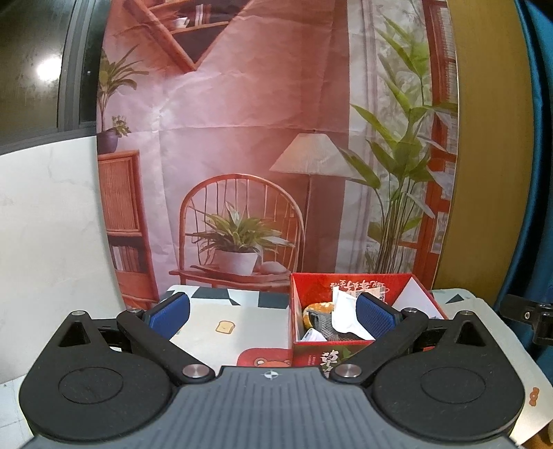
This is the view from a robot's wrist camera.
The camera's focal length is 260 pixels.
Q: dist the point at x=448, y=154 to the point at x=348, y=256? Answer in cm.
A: I'd say 48.2 cm.
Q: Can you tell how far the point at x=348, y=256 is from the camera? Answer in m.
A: Estimated at 0.819 m.
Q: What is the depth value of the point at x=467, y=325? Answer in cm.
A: Estimated at 7.4 cm.
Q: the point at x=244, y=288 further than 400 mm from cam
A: Yes.
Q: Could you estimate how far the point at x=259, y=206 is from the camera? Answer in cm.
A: I'd say 77.8 cm.
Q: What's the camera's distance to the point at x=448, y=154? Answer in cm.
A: Its depth is about 65.9 cm.
